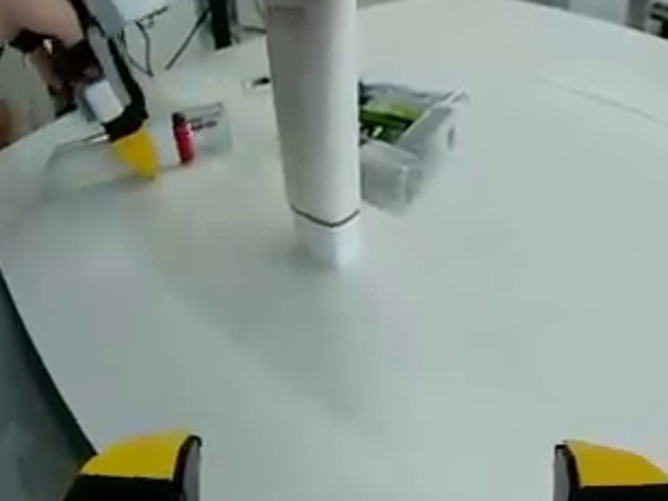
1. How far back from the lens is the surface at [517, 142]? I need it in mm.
Depth: 381 mm.
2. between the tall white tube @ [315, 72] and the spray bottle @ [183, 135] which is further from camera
Probably the spray bottle.
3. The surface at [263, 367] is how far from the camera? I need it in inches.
About 9 in.
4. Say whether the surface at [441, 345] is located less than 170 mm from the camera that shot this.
no
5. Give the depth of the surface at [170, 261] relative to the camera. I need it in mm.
It's 284 mm away.
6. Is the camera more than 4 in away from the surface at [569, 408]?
yes
